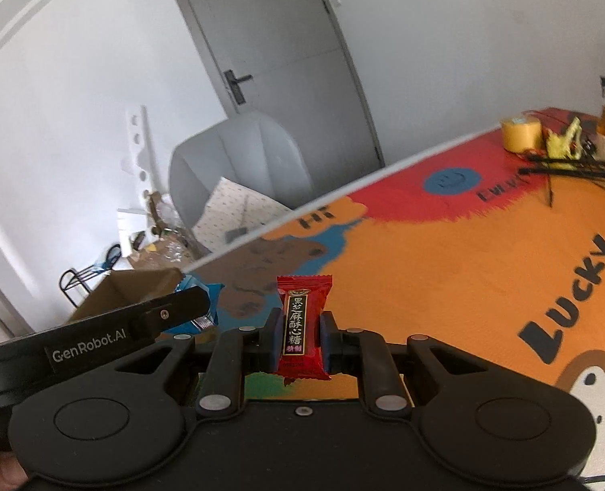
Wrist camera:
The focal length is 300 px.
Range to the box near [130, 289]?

12.8in

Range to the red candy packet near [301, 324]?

4.8in

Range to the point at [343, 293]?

12.3in

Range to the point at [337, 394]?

8.5in

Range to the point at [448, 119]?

44.6in

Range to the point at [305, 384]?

9.3in

